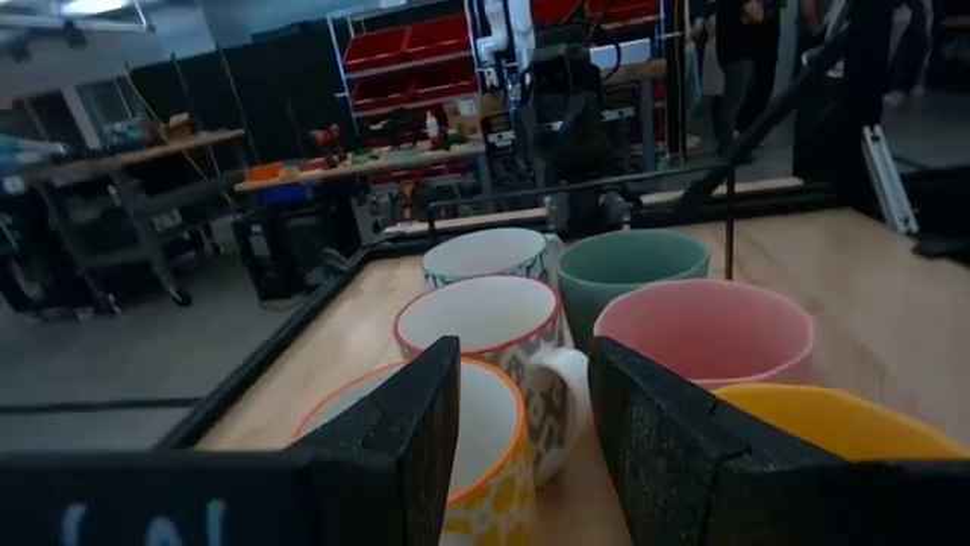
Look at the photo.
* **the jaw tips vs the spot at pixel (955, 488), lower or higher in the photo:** higher
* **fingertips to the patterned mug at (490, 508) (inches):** 2.5
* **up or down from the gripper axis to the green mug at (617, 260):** down
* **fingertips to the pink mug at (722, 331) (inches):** 6.8
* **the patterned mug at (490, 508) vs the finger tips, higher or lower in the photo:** lower
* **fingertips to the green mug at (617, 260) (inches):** 9.6
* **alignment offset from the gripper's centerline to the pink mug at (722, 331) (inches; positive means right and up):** 4.2, -2.1
